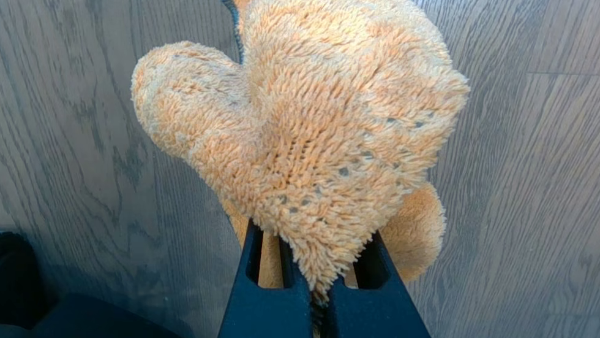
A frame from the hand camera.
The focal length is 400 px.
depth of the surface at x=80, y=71 382mm
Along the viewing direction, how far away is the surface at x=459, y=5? 374mm
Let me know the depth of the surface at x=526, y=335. 545mm
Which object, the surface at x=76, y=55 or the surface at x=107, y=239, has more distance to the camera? the surface at x=107, y=239
